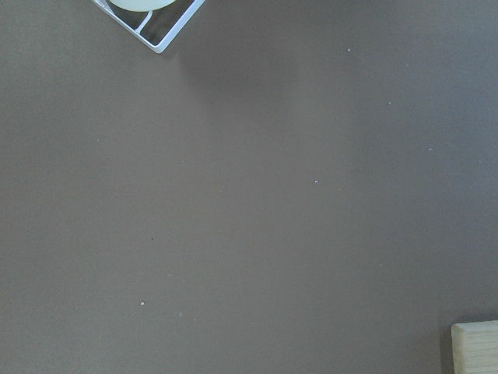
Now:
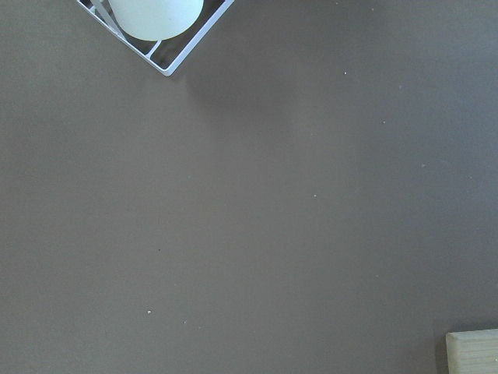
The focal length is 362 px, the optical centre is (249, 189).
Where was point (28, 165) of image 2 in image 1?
[12, 149]
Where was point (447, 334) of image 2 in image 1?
[453, 326]
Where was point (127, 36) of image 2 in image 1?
[114, 8]
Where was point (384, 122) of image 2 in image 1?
[390, 103]
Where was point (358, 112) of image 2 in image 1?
[363, 92]
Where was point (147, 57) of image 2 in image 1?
[136, 32]
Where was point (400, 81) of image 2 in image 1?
[408, 59]
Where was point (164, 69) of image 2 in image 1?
[155, 46]
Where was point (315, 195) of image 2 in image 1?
[316, 181]
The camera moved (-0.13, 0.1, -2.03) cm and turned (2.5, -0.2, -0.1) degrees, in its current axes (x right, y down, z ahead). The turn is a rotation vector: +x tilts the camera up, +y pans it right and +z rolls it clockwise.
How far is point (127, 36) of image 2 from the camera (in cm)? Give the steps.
In image 1: (114, 8)
Lens distortion: small
With the camera's turn undone = (114, 8) rotated by (-2.5, 0.2, 0.1) degrees = (118, 27)
Parallax in x = 118 − 127 = -9 px, too small to triangulate
Depth ≈ 37.7 cm
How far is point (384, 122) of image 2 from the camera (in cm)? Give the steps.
In image 1: (390, 103)
Lens distortion: small
With the camera's turn undone = (390, 103) rotated by (-2.5, 0.2, 0.1) degrees = (390, 120)
Parallax in x = 390 − 384 = 6 px, too small to triangulate
Depth ≈ 37.8 cm
